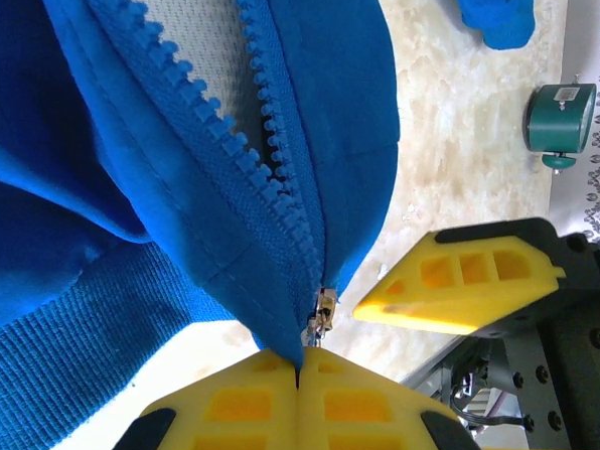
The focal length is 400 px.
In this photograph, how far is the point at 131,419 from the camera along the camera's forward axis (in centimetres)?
16.6

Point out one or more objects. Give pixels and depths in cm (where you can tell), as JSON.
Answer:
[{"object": "jacket", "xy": [69, 180], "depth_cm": 10.8}, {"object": "zipper", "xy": [289, 172]}]

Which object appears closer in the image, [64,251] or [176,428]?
[176,428]

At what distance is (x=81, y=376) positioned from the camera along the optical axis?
11.8cm

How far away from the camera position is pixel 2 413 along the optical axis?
0.106m

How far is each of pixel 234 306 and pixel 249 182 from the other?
28mm

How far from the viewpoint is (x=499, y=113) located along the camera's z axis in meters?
0.423

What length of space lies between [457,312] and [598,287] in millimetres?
44

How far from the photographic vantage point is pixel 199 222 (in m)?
0.081

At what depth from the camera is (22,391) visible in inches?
4.26

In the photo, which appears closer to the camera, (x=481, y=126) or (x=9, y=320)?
(x=9, y=320)

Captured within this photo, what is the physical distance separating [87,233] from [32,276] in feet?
0.063

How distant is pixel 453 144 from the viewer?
35.1 cm

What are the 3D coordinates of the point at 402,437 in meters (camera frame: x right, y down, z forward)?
(0.015, 0.032, 0.059)

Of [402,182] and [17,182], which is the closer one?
[17,182]

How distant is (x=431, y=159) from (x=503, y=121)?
169 mm

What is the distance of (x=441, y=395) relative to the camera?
390 mm

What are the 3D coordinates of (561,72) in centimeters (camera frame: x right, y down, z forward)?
(38.3, -22.3, 57.9)
